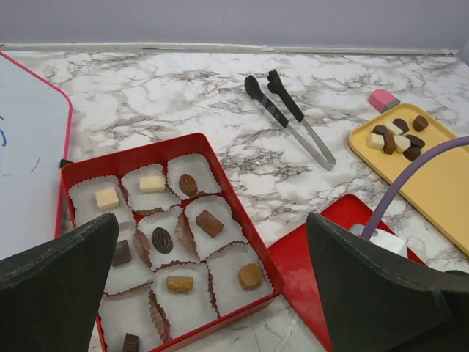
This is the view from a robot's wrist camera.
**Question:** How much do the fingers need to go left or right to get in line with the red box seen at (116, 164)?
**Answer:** left by 0.144 m

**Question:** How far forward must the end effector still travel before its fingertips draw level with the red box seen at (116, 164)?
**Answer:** about 0.220 m

